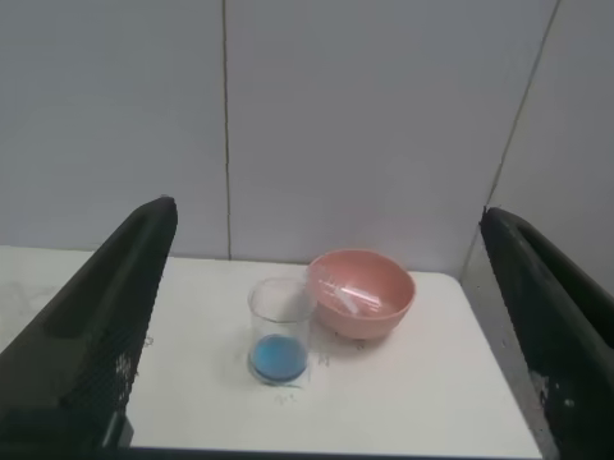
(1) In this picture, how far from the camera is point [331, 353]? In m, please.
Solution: Maybe 0.546 m.
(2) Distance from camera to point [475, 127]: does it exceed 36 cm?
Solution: yes
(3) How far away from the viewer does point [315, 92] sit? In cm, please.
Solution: 55.8 cm from the camera.
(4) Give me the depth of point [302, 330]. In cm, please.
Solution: Approximately 45.8 cm.
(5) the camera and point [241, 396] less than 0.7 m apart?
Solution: yes
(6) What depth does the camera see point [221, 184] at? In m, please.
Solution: Its depth is about 0.632 m.
